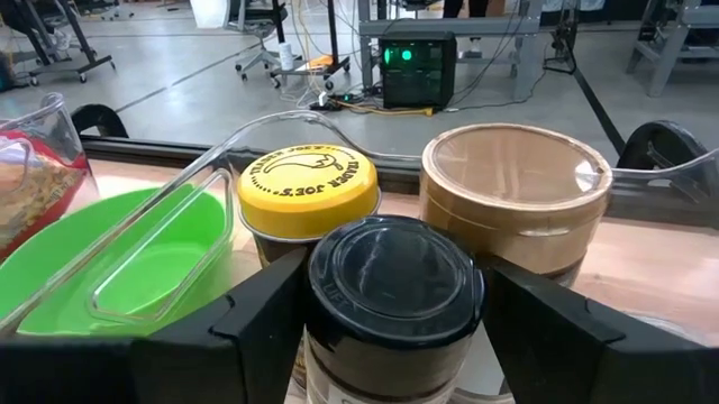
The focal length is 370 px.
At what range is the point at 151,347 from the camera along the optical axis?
38 millimetres

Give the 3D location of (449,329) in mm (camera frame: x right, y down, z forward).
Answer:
(19, 27, 78)

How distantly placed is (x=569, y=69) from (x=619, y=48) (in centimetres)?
95.1

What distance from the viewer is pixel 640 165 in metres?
0.309

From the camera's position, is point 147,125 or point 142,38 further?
point 142,38

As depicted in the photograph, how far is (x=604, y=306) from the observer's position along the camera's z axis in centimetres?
6.9

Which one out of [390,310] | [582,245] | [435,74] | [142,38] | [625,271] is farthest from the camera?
[142,38]

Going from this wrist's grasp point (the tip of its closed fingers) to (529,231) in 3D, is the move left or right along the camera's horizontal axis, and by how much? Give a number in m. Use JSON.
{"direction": "right", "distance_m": 0.036}

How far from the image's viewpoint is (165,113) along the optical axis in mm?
2979

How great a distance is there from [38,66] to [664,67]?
19.433 feet

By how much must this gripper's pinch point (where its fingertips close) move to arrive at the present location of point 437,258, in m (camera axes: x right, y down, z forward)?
(0.009, -0.005, -0.017)

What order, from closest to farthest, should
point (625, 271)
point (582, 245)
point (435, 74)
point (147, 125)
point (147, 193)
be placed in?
1. point (582, 245)
2. point (625, 271)
3. point (147, 193)
4. point (435, 74)
5. point (147, 125)

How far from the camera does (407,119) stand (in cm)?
263.1

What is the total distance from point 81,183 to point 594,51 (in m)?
4.577

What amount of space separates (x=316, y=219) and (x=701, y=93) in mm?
3664

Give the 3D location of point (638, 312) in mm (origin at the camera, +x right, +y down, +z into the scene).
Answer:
(156, 61, 202)

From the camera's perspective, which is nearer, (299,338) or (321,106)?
(299,338)

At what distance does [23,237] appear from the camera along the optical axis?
21.9 centimetres

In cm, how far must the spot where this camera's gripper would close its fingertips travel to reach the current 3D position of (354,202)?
2.5

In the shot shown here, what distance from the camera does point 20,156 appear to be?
0.221 meters

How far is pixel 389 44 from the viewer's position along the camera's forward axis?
256.7 centimetres

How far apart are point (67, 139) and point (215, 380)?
26.8cm

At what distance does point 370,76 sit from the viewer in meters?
2.967

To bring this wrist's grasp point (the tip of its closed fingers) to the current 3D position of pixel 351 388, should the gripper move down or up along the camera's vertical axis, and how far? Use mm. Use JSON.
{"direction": "down", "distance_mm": 26}

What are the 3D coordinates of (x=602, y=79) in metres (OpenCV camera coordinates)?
(2.028, -1.043, 3.030)

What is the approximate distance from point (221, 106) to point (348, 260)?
3.295m
